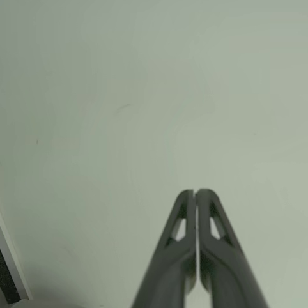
camera distance the point at <78, 164> minus the point at <206, 95> (mm): 95
sensor-to-point at <268, 143> distance (mm): 586
camera-to-point at <56, 205> distance (mm): 710
nearer the camera, the point at <231, 161> or the point at <276, 43>: point at <276, 43>
